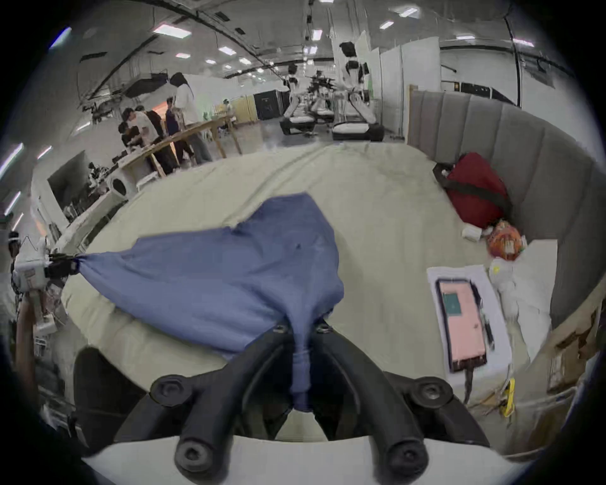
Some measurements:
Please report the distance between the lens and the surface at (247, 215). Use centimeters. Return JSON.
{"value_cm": 46.8}
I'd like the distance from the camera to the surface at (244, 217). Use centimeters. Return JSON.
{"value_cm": 46.4}
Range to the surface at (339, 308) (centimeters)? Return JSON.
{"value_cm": 25.5}
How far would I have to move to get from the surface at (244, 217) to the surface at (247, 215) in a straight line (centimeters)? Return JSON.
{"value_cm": 0.8}
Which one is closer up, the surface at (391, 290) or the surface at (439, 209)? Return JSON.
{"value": "surface at (391, 290)"}
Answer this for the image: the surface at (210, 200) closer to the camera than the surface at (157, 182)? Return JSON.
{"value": true}
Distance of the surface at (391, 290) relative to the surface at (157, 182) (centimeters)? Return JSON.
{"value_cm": 155.1}
